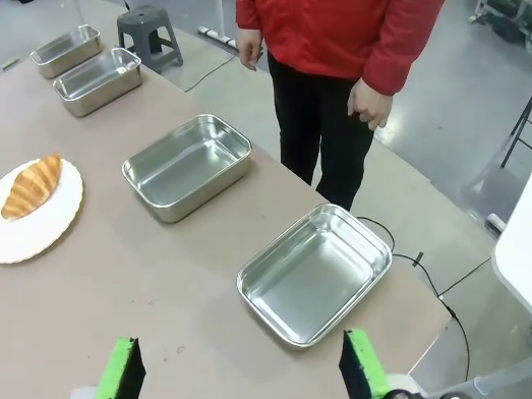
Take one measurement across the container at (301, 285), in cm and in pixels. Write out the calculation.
Actual size ≈ 13.6 cm
Edge pixels: (279, 237), (351, 309)
Apparent size = √((351 − 279)² + (309 − 237)²) = 102 px
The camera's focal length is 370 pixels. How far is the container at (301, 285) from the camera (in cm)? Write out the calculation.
Depth = focal length × actual size / apparent size = 370 × 13.6 / 102 = 49.3 cm
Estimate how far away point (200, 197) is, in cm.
54.0
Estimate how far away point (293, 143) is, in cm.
123.8
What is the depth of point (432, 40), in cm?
241.0
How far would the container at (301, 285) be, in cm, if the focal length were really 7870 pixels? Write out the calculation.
Depth = focal length × actual size / apparent size = 7870 × 13.6 / 102 = 1049.3 cm
